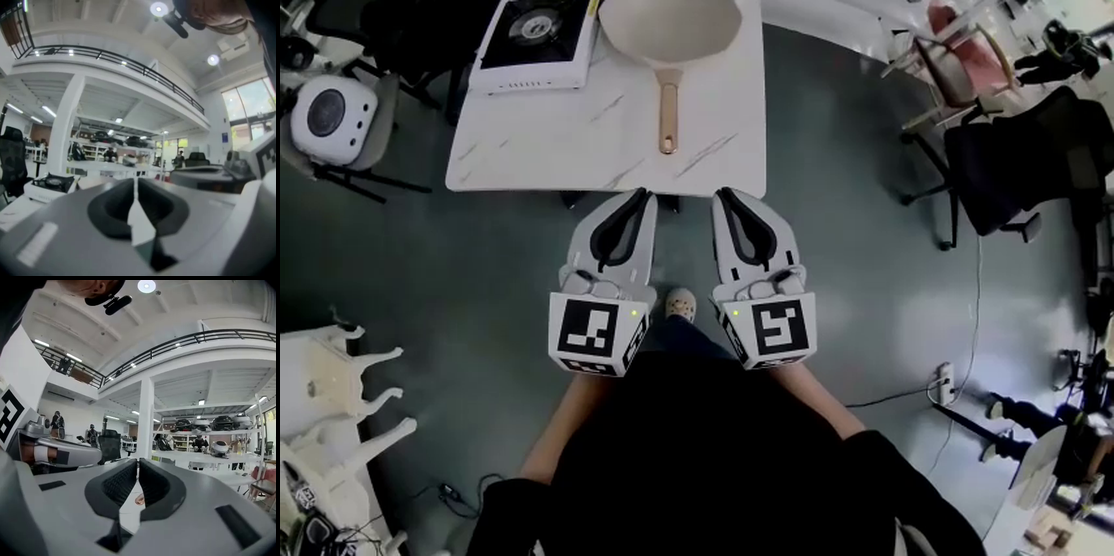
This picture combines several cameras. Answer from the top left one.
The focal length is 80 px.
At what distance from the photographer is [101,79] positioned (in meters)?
1.245

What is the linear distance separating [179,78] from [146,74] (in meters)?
2.412

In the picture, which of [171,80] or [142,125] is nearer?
[171,80]

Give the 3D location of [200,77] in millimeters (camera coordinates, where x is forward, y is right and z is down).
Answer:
(3484, 3736, -3589)

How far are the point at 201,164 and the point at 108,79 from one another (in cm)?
243.0

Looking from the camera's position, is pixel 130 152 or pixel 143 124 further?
pixel 130 152

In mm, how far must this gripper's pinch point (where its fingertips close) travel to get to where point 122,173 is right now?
2786

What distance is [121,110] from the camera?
9.676ft

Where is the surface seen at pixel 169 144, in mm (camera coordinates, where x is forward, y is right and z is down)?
(5970, 2368, 474)

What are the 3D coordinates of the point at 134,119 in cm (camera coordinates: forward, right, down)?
(365.6, -15.9, -85.6)

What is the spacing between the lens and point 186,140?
15.496 feet

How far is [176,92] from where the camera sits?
2556 millimetres

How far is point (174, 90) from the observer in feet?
8.627

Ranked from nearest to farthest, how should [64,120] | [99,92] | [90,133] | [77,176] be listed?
1. [77,176]
2. [64,120]
3. [99,92]
4. [90,133]

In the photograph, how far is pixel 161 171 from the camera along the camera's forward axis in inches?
67.77

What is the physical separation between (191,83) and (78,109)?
221.02 inches

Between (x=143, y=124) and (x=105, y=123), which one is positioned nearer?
(x=105, y=123)

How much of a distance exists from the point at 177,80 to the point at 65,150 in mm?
4650

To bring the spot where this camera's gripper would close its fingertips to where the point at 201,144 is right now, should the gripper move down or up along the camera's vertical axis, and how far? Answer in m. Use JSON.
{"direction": "down", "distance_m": 0.281}

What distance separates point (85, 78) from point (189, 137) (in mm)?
5249

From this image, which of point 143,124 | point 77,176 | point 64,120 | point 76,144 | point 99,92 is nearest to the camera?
point 77,176

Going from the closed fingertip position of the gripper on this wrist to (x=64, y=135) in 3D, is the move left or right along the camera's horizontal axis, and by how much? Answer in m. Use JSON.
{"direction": "left", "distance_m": 1.106}

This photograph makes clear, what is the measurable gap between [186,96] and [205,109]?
165.9cm

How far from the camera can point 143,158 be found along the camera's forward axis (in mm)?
2093

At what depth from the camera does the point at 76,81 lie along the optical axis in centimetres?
104.0

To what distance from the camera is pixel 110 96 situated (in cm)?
212.2

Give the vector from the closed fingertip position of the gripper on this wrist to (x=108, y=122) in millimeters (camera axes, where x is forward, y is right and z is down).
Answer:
(1230, -524, -321)
